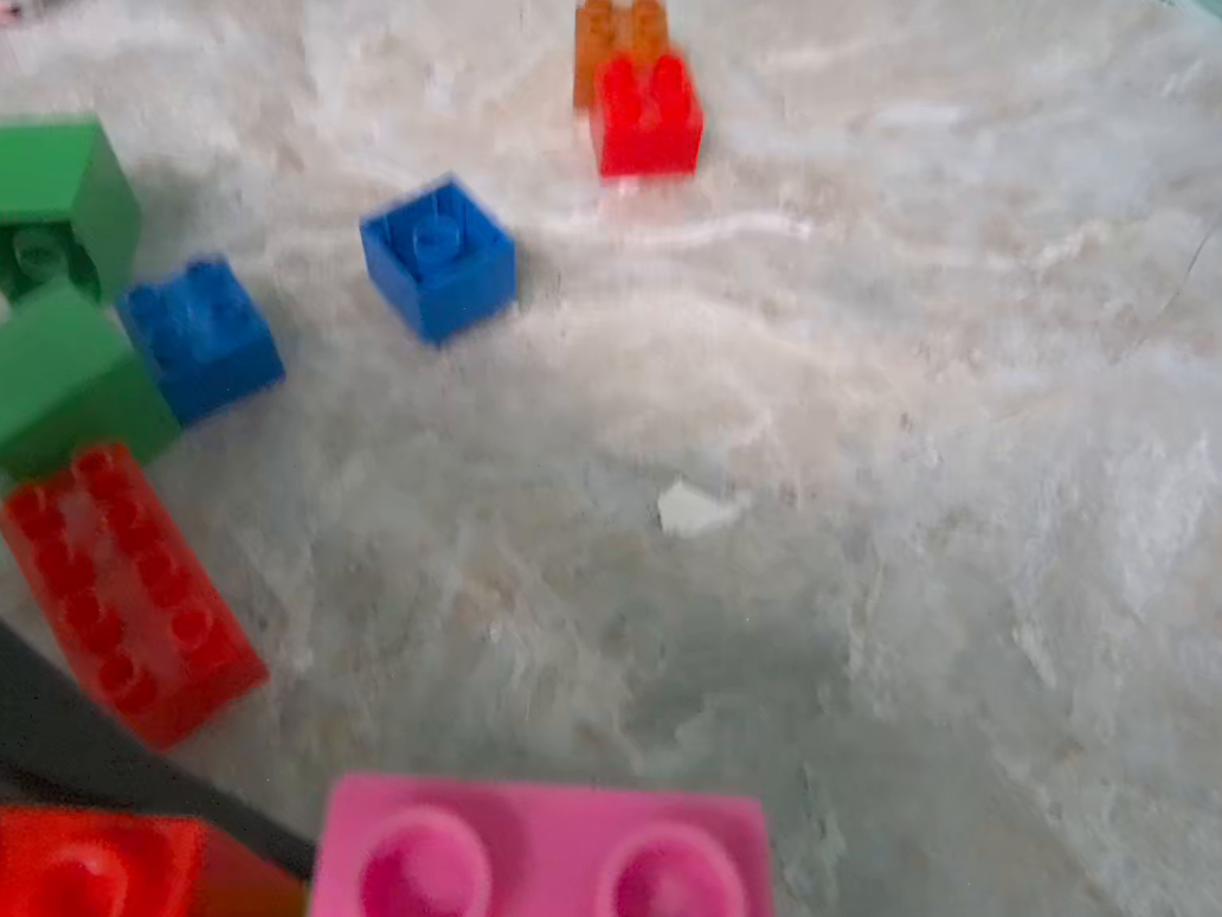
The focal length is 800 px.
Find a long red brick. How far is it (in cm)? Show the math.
Location: (130, 596)
Endpoints: (47, 479), (204, 724)
Apparent size = sqrt((204 - 47)^2 + (724 - 479)^2) = 291 px
Physical size ≈ 7.0 cm
Distance from the camera = focal length * physical size / apparent size = 800 * 7.0 / 291 = 19.2 cm
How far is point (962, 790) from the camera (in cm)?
17.7
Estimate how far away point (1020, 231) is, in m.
0.265
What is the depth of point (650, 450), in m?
0.216
